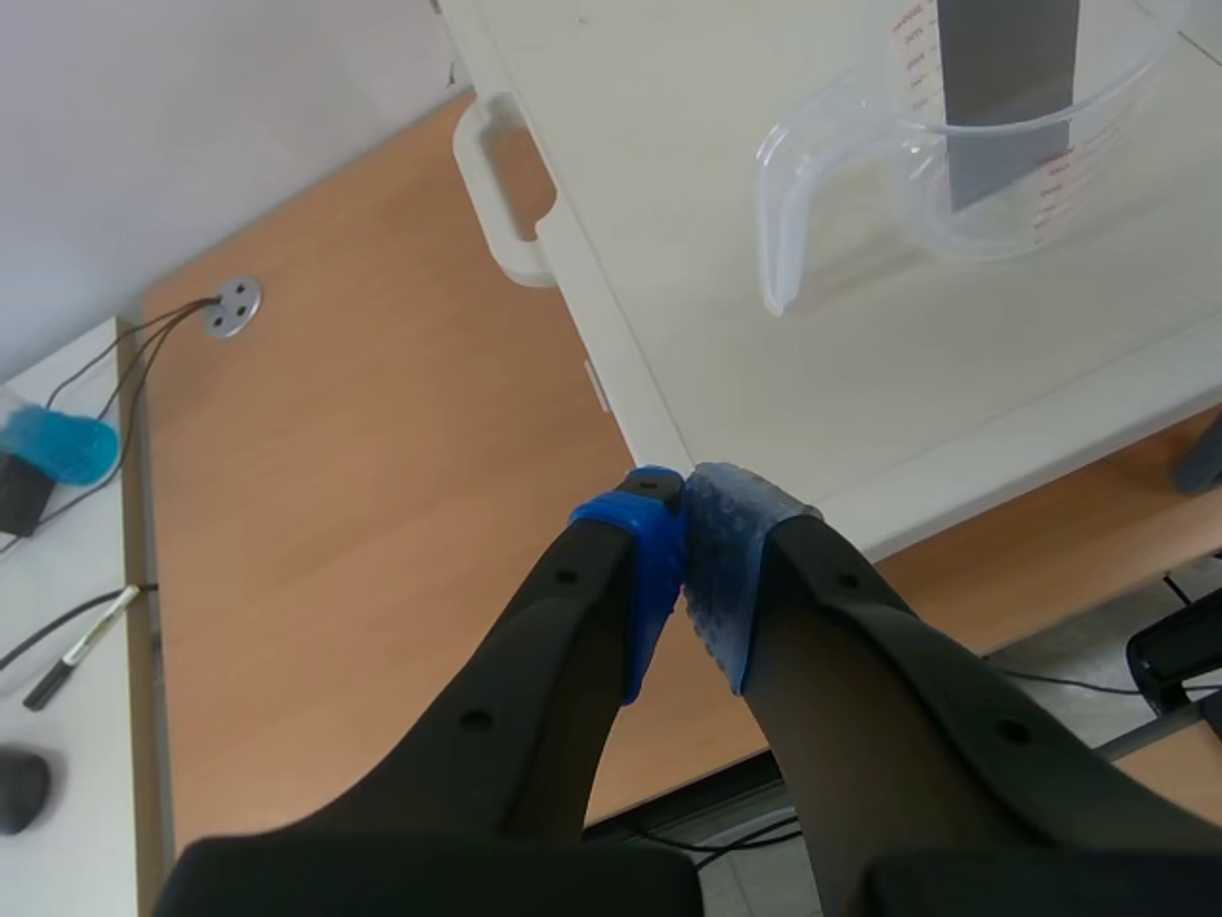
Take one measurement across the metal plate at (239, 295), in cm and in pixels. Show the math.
Actual size ~ 7.5 cm
Edges: (208, 332), (259, 281)
Size in the image = sqrt((259 - 208)**2 + (332 - 281)**2) = 72 px
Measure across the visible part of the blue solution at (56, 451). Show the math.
Actual size ~ 6.2 cm
Edges: (51, 478), (65, 415)
Size in the image = sqrt((65 - 51)**2 + (478 - 415)**2) = 65 px
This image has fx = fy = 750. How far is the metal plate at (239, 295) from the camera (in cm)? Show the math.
Distance from the camera = focal length * actual size / size in the image = 750 * 7.5 / 72 = 78.1 cm
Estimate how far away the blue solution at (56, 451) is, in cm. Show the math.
Distance from the camera = focal length * actual size / size in the image = 750 * 6.2 / 65 = 71.5 cm
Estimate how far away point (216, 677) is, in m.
0.611
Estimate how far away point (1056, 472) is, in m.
0.267
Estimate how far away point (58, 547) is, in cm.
71.4
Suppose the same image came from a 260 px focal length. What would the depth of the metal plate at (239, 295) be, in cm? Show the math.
Distance from the camera = focal length * actual size / size in the image = 260 * 7.5 / 72 = 27.1 cm
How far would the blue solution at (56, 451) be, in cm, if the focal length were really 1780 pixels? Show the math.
Distance from the camera = focal length * actual size / size in the image = 1780 * 6.2 / 65 = 169.8 cm
